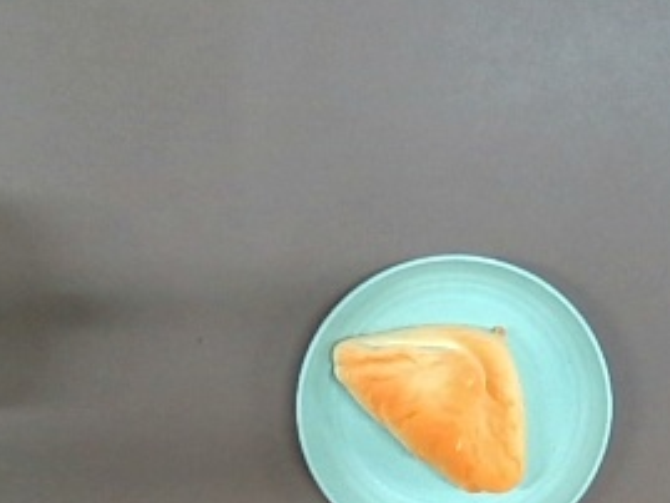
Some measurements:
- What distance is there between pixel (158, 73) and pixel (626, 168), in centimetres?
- 29.3 centimetres.
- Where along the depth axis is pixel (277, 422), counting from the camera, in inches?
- 24.7 inches.
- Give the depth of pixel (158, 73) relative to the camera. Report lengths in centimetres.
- 61.4 centimetres.
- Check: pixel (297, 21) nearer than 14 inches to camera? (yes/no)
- No.
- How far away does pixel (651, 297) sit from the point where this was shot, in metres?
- 0.597 metres.
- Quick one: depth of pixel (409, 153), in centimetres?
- 60.4 centimetres.
